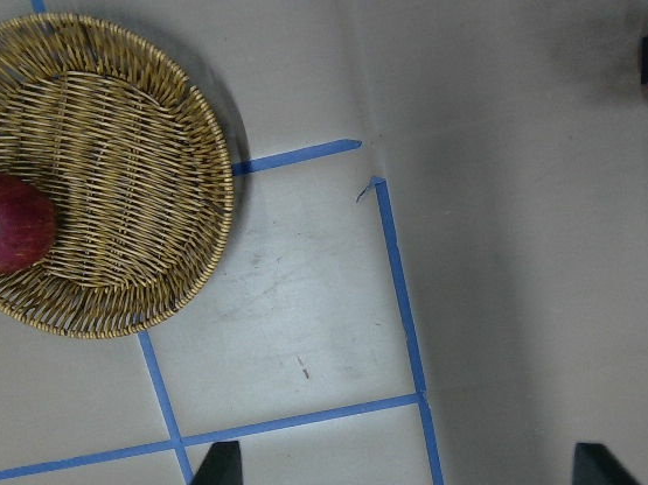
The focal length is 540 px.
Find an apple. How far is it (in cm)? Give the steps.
Pixel: (14, 216)
Opposite edges: (15, 176), (15, 271)
Size in pixels = 271 - 176 = 95 px
Physical size ~ 7.2 cm
Distance from the camera = focal length * physical size / size in pixels = 540 * 7.2 / 95 = 40.9 cm
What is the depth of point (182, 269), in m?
0.453
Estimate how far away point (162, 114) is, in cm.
43.2
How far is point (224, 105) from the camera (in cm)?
43.9
